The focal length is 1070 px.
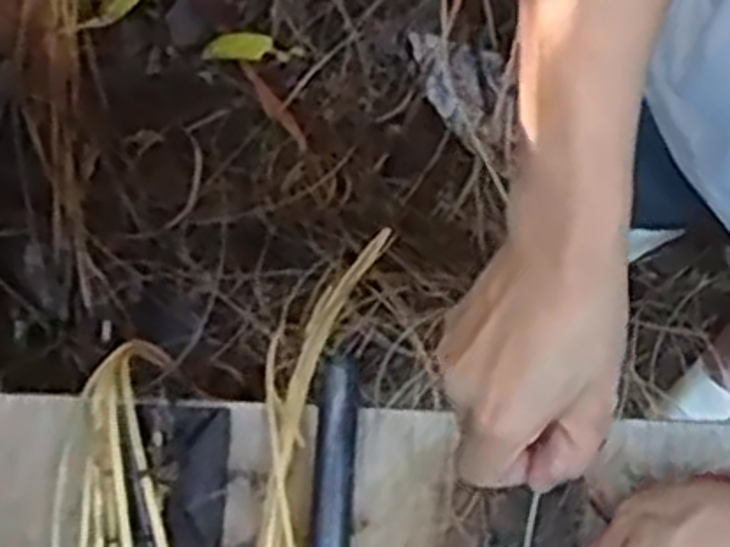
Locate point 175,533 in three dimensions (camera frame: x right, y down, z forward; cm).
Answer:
(-8.8, 12.5, 53.1)

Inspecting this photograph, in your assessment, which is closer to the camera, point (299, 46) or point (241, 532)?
point (241, 532)

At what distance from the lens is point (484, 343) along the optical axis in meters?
0.46

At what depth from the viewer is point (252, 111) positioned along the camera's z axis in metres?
1.43

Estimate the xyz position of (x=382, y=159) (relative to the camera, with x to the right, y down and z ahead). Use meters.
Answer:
(0.026, -0.141, 1.365)

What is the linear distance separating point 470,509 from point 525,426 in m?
0.09

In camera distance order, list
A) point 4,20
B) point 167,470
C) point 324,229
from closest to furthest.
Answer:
point 167,470 < point 324,229 < point 4,20

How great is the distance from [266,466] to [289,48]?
3.091ft

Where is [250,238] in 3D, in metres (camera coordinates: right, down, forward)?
(-0.132, -0.041, 1.354)

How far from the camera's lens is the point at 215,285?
1.39m

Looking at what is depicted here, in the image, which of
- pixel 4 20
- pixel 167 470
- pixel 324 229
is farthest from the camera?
pixel 4 20

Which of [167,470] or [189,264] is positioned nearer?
[167,470]

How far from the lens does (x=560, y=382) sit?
0.45 m

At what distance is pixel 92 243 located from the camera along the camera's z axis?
140.8 cm

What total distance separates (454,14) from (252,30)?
26.6cm

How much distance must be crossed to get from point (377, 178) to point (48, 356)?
1.455 feet

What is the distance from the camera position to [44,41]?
1460mm

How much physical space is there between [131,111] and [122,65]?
59 millimetres

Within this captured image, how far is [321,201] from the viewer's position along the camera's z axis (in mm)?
1347

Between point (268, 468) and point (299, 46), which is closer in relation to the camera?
point (268, 468)

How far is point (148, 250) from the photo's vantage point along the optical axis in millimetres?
1398

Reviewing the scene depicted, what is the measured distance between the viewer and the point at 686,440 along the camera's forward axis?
51.9 centimetres

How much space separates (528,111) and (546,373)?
10.9 cm
